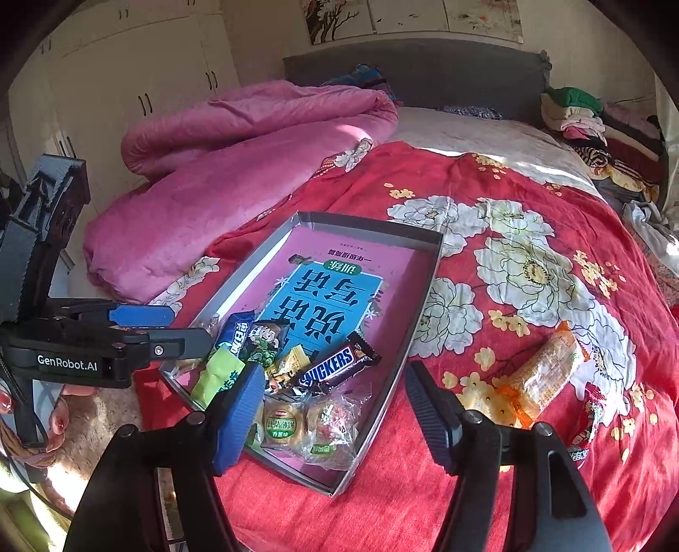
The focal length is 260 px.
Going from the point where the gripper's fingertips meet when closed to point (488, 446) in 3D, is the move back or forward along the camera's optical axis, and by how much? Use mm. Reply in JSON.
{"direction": "back", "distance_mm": 72}

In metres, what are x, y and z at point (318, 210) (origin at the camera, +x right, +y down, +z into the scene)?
(-0.031, -0.153, 0.442)

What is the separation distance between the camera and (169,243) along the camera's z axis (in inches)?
14.04

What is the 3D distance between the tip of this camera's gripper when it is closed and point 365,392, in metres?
0.103

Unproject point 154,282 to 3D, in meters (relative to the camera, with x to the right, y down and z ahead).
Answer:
(-0.309, -0.025, 0.365)

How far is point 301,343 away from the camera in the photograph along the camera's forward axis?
26.4 cm

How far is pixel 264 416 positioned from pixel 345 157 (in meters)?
0.594

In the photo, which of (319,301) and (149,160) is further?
(149,160)

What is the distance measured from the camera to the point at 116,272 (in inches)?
12.03

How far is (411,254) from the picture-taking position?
12.59 inches

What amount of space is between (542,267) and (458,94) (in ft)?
5.935

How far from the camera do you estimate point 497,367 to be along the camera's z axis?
0.656ft

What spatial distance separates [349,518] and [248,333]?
0.629 feet

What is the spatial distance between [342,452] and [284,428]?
5.5 cm

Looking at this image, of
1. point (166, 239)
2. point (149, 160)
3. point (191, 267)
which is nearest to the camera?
point (166, 239)

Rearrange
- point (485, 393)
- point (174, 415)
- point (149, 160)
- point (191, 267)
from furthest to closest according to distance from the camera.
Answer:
point (149, 160)
point (191, 267)
point (174, 415)
point (485, 393)

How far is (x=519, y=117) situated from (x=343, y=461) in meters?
2.102

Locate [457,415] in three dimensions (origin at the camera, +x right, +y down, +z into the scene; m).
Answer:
(0.040, 0.039, 0.074)

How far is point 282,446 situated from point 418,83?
213.1 centimetres

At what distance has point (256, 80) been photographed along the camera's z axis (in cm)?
187.6

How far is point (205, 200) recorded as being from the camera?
0.401 meters

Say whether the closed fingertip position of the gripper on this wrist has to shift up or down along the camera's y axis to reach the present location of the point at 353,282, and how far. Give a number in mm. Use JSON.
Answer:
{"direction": "up", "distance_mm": 54}

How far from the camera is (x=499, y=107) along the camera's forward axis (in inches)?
46.24

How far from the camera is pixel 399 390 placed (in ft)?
0.710

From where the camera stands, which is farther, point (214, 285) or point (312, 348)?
point (214, 285)

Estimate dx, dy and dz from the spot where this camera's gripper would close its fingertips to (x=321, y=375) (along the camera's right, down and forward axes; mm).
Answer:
(-13, 29, 81)

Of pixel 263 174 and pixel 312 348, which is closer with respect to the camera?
pixel 312 348
